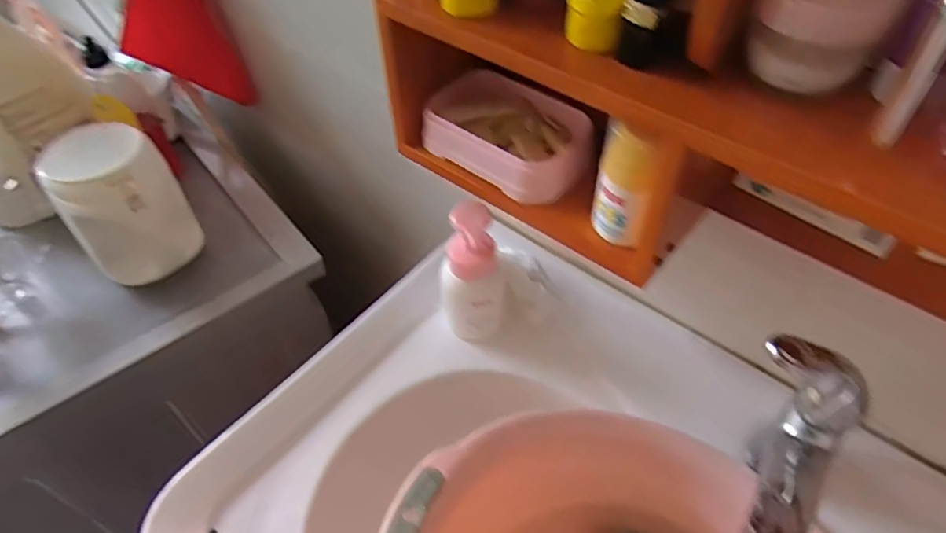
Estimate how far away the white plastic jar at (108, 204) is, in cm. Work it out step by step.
Opposite edges: (72, 128), (168, 276)
Physical size ≈ 21.3 cm
Size in the image = sqrt((168 - 72)^2 + (276 - 128)^2) = 176 px
Focal length ≈ 600 px
Distance = focal length * physical size / size in the image = 600 * 21.3 / 176 = 72.6 cm
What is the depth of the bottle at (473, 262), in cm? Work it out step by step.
Opposite edges: (474, 201), (473, 342)
Physical size ≈ 13.8 cm
Size in the image = sqrt((474 - 473)^2 + (342 - 201)^2) = 141 px
Distance = focal length * physical size / size in the image = 600 * 13.8 / 141 = 58.7 cm
